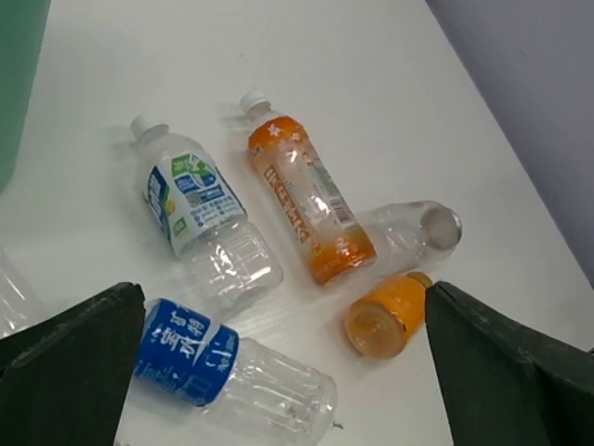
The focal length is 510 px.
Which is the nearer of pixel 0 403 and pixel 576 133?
pixel 0 403

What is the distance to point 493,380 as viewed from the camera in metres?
0.094

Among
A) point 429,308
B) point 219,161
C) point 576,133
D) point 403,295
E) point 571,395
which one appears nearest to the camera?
point 571,395

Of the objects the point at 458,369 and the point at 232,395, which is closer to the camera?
the point at 458,369

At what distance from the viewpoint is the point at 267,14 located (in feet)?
2.204

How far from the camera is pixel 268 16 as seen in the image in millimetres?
672

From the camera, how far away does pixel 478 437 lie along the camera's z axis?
4.00 inches

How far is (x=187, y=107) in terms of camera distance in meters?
0.540

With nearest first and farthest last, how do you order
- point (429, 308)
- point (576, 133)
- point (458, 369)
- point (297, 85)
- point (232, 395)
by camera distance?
1. point (458, 369)
2. point (429, 308)
3. point (232, 395)
4. point (297, 85)
5. point (576, 133)

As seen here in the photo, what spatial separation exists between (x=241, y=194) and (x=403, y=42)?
1.469 ft

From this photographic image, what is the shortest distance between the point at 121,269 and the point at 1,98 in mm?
180

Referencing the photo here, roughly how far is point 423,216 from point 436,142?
8.32 inches

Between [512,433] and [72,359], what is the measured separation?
0.084m

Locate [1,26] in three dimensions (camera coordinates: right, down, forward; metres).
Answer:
(-0.138, -0.092, 0.238)

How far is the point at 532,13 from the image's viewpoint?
84.4 centimetres

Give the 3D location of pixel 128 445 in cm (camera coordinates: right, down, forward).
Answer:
(-12.3, 16.1, 36.7)

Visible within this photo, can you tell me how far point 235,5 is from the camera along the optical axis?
64.9 centimetres

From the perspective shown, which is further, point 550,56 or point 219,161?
point 550,56

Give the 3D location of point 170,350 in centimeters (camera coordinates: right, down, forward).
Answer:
(-9.0, 9.1, 36.3)

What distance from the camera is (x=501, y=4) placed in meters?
0.885

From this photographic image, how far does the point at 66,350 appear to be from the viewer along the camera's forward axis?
100mm

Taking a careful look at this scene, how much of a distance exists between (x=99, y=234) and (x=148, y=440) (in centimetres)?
17.2

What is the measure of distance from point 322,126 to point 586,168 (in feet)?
1.559
